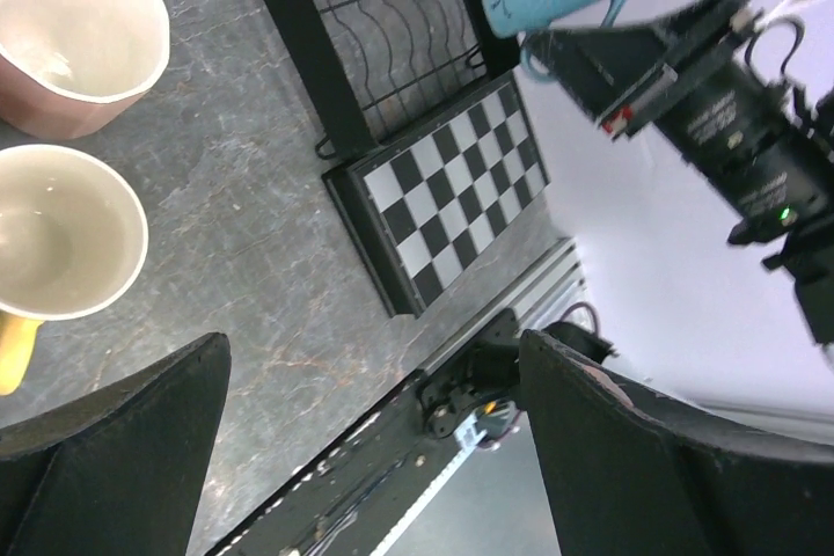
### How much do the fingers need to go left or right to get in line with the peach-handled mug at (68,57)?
Looks like 189 millimeters to the left.

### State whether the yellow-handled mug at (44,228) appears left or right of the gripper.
left

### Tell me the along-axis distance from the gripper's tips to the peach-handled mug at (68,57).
223 millimeters from the fingertips.

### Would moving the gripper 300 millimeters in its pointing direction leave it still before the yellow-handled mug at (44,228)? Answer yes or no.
No

